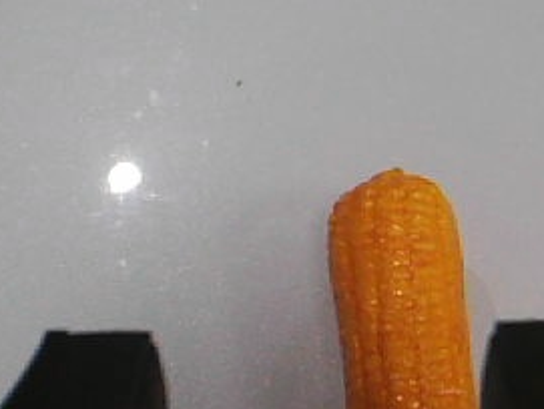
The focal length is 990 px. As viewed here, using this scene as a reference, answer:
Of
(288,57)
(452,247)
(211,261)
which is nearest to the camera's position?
(452,247)

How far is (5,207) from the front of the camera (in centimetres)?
38.6

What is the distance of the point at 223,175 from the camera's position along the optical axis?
381mm

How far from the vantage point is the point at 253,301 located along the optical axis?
1.171 ft

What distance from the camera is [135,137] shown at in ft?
1.294

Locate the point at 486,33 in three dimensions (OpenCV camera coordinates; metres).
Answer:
(0.087, -0.070, 0.396)

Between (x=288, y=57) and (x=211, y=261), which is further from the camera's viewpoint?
(x=288, y=57)

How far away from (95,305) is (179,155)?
0.219ft

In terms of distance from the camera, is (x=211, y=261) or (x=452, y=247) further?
(x=211, y=261)

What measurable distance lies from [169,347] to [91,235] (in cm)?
5.6

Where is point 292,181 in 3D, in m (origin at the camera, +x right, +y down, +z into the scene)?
(0.008, -0.009, 0.377)

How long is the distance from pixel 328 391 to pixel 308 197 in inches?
2.92

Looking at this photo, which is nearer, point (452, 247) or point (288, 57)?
point (452, 247)

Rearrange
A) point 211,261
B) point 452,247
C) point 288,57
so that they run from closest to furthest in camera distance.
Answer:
1. point 452,247
2. point 211,261
3. point 288,57

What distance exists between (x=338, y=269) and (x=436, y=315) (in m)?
0.036

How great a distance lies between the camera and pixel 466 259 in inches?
13.94

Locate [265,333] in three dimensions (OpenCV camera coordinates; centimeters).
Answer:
(-0.2, 4.5, 35.1)

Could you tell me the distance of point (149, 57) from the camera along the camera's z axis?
1.350 ft

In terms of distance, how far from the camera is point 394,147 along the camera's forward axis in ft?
1.241

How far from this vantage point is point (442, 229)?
1.037ft

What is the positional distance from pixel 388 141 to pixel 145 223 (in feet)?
0.321

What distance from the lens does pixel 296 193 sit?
37.4cm

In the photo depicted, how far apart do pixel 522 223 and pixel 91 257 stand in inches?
6.26
